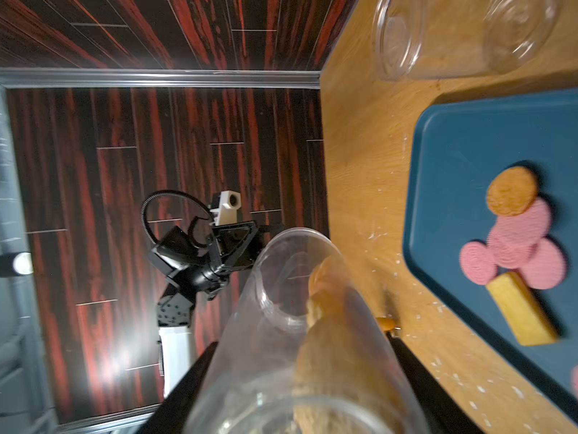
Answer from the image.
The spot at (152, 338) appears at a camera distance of 86.0 centimeters.
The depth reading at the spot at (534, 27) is 18.2 centimeters.
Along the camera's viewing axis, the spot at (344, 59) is 56.4 centimeters out.
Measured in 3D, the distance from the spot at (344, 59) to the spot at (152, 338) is 99.3 centimeters.
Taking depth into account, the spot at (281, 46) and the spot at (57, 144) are 76.1 centimeters apart.
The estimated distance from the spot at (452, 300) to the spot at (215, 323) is 79.2 centimeters.
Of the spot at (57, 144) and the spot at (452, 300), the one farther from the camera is the spot at (57, 144).
